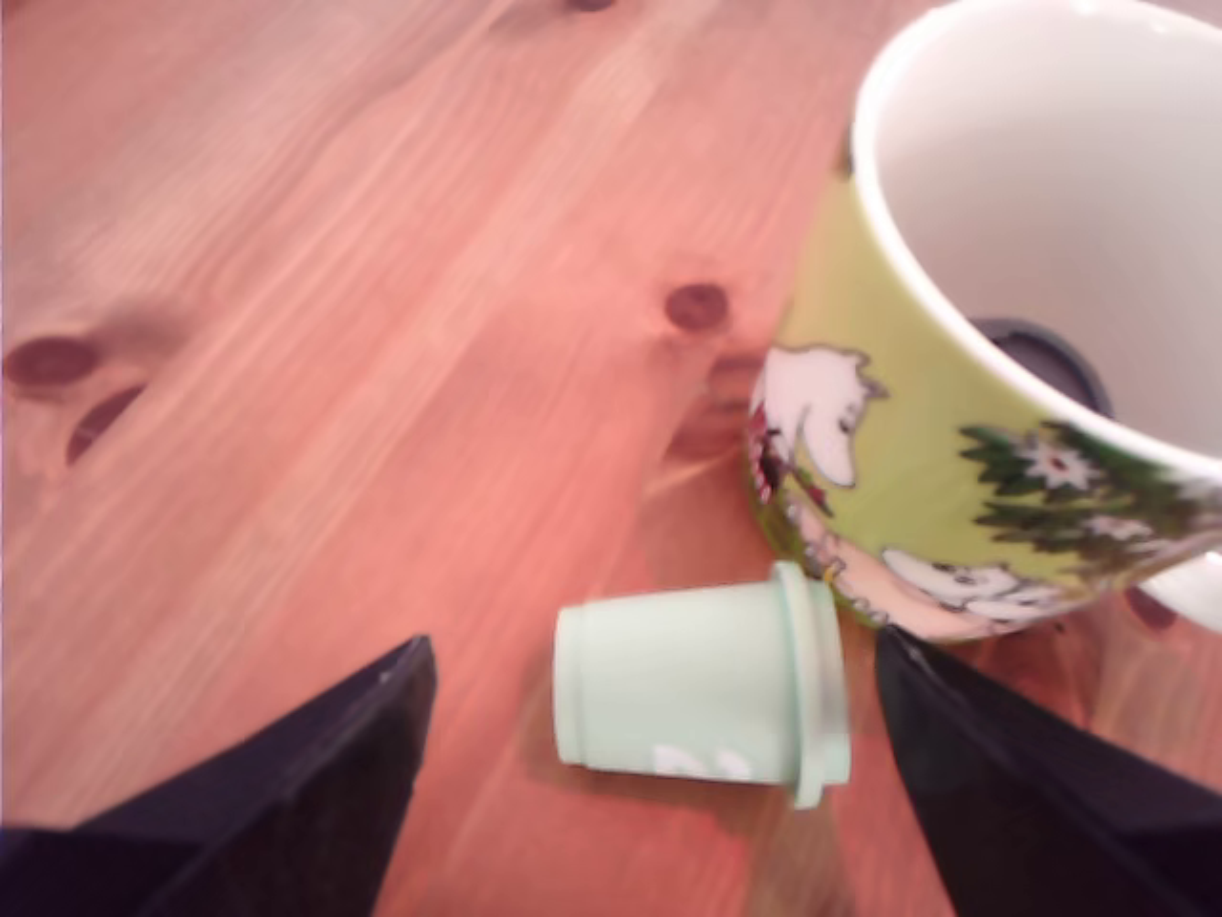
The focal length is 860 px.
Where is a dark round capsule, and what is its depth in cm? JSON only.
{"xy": [1047, 358], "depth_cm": 13.2}
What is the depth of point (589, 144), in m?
0.21
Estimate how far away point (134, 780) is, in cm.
13.4
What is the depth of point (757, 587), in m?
0.14
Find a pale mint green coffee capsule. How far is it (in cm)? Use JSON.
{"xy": [699, 684], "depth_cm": 12.5}
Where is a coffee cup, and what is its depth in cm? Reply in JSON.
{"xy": [955, 478], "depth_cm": 10.9}
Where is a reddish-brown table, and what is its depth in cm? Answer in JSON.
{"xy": [342, 342], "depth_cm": 17.5}
